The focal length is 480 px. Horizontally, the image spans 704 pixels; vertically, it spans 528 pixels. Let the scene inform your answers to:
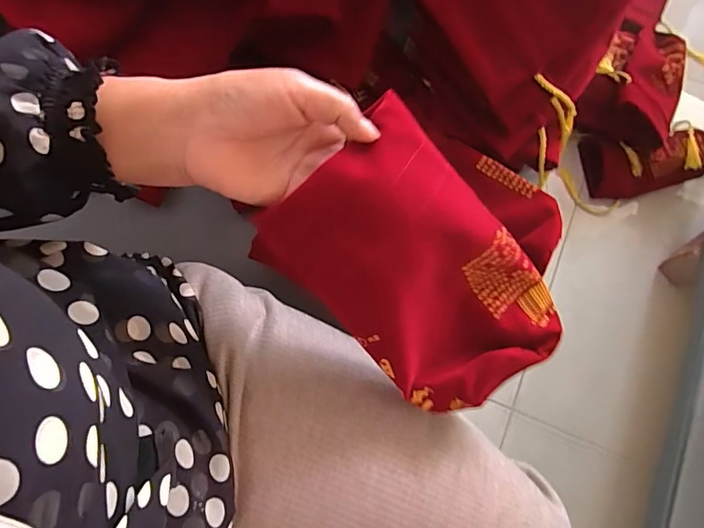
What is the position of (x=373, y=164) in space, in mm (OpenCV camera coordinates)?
(12, -57, 277)

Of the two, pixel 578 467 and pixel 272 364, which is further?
pixel 578 467

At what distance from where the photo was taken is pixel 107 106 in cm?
25.9

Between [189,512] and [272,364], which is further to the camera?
[272,364]

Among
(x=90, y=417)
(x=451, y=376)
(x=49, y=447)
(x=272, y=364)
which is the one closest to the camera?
(x=49, y=447)

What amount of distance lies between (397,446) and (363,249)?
6.25 inches

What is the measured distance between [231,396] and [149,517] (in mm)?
110

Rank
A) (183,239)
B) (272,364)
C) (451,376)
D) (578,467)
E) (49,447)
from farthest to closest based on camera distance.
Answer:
(578,467) > (183,239) > (272,364) > (451,376) > (49,447)

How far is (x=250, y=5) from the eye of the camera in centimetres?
37.3

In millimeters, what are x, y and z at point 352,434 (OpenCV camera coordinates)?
(1, 124, 351)

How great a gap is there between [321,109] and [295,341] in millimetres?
193

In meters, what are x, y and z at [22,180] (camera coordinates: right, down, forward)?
(-0.179, -0.045, 0.262)

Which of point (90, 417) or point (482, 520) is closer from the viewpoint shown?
point (90, 417)

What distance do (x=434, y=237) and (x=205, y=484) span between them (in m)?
0.206

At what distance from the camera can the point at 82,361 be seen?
19.9cm

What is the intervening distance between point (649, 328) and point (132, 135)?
2.959 ft

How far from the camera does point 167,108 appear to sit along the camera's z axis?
26.3 cm

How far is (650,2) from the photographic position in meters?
0.903

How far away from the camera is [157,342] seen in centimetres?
31.3

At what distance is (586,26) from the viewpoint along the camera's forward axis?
1.295 feet

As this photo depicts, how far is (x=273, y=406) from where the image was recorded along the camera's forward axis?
0.355 metres

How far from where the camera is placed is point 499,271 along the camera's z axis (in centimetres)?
33.7

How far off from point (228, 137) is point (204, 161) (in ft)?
0.063
